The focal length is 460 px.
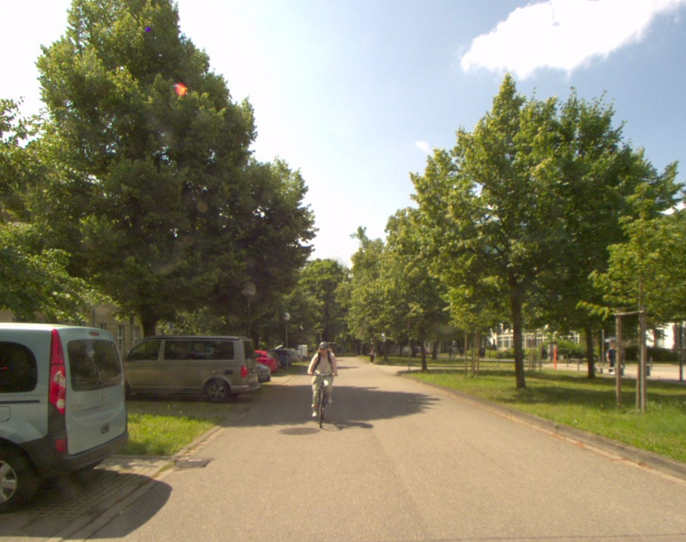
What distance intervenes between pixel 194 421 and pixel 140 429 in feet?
4.31

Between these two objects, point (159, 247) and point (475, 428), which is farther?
point (159, 247)

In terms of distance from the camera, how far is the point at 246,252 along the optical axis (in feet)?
55.1

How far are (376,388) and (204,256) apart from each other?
8460 mm

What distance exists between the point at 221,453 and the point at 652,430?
703 cm

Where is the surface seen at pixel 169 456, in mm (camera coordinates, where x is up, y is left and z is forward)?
(-2857, 2709, 6628)

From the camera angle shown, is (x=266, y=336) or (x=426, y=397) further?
(x=266, y=336)

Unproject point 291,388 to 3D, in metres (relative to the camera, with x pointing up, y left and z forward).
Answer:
(-5.00, 2.25, 18.93)

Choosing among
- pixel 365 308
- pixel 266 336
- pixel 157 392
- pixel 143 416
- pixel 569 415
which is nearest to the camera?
pixel 569 415

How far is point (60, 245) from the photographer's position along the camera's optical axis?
1368cm

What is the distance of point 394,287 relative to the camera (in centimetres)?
2587

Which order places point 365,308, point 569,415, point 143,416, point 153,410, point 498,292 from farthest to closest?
point 365,308, point 498,292, point 153,410, point 143,416, point 569,415

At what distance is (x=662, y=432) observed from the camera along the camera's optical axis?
7111 mm

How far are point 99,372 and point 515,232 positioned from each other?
403 inches

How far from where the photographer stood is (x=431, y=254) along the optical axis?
12607mm

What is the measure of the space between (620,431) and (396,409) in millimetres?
5567

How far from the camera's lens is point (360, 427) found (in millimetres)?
9290

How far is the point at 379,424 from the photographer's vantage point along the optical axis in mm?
9680

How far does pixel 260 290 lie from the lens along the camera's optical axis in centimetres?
1732

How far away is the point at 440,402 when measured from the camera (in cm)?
1323

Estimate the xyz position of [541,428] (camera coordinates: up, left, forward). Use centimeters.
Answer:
(-288, -360, 816)

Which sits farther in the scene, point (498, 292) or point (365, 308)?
point (365, 308)

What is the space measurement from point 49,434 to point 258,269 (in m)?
14.2
